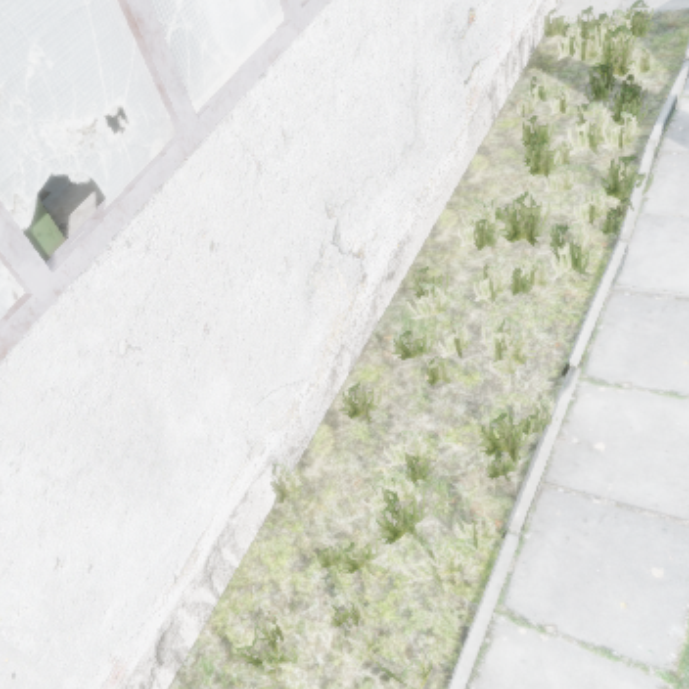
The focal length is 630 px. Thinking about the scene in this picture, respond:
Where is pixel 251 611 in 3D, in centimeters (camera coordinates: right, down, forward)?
(-70, 196, 440)

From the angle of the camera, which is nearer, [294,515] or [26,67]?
[294,515]

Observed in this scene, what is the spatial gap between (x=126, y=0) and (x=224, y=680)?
4124 millimetres

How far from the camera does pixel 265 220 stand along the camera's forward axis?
14.0 ft

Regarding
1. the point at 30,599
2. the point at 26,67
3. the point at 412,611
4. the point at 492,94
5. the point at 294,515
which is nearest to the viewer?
the point at 30,599

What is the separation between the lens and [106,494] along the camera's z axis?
331 cm

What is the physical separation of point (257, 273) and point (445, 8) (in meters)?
3.61

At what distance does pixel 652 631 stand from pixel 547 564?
2.13ft

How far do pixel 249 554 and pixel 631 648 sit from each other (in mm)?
2536

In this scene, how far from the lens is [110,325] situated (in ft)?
10.4

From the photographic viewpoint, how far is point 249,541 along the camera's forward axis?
476 centimetres

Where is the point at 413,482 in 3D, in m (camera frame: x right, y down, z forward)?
(0.49, 1.06, 4.86)

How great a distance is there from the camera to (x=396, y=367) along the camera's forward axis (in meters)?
5.74

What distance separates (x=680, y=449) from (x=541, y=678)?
1.87 meters

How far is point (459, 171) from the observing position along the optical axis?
740 centimetres

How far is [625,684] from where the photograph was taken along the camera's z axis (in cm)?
373

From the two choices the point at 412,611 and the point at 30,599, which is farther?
the point at 412,611

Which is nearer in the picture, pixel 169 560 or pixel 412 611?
pixel 169 560

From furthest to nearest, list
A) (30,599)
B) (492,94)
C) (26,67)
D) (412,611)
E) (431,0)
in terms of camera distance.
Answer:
(26,67) → (492,94) → (431,0) → (412,611) → (30,599)

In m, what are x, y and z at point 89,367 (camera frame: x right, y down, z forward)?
(-1.33, 0.12, 3.07)

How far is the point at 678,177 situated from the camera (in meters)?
6.64

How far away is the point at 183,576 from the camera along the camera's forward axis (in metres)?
4.06

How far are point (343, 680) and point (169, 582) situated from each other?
4.25 ft
